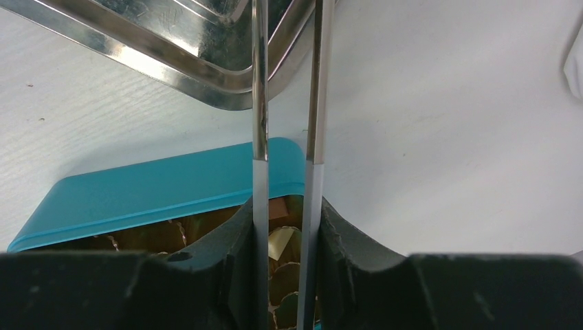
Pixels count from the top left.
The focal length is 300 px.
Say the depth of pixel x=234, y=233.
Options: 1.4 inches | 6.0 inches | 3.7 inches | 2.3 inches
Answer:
3.7 inches
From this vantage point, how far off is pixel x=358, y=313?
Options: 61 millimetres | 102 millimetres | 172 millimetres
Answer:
61 millimetres
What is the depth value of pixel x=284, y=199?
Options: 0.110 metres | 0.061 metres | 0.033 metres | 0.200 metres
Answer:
0.200 metres
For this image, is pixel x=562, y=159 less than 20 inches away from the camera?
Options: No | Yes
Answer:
Yes
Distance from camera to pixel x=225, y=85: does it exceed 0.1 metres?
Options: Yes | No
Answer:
Yes
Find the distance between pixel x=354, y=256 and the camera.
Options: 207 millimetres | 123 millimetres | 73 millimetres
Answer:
73 millimetres
